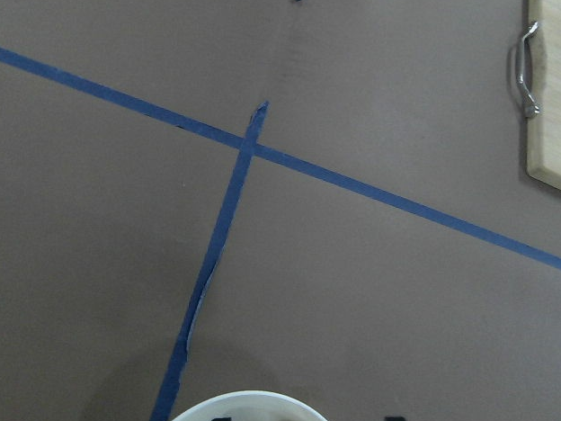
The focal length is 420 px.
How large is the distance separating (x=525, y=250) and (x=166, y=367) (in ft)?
0.94

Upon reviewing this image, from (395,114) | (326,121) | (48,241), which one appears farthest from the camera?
(395,114)

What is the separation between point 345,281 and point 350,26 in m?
0.22

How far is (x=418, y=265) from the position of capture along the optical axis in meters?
0.31

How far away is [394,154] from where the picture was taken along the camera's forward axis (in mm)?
333

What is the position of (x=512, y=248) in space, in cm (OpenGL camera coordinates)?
(18.6, -3.1, -33.5)

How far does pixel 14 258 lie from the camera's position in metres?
0.24

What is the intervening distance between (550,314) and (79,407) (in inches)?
13.27

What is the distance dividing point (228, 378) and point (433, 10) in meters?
0.37

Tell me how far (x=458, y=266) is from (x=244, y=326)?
17.1 centimetres

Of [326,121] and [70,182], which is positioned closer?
[70,182]

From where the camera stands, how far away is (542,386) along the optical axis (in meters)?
0.30

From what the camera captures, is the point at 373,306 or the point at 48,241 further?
the point at 373,306

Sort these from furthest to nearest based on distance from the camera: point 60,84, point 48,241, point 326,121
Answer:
point 326,121, point 60,84, point 48,241

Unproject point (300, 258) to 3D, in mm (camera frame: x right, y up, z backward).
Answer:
(14, -33, -284)

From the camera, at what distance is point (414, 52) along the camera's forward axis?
0.38m

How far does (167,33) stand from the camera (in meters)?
0.31

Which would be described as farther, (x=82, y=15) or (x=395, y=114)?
(x=395, y=114)

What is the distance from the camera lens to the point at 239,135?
30.0 centimetres

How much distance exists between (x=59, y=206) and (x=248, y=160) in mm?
123

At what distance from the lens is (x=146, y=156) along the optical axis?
0.28 metres

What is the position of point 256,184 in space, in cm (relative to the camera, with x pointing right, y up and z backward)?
(-1.7, 1.8, -29.2)

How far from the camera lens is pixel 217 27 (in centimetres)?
32.3
